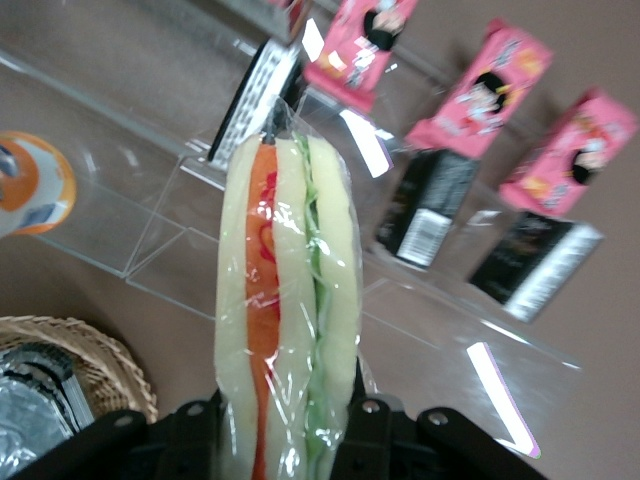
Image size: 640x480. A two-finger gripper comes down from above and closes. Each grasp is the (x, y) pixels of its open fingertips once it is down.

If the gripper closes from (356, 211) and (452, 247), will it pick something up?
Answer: Yes

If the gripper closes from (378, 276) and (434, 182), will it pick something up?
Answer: No

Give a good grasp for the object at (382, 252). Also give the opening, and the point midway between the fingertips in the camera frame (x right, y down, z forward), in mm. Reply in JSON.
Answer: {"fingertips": [[377, 183], [456, 224]], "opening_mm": 64, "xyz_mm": [64, -25, 262]}

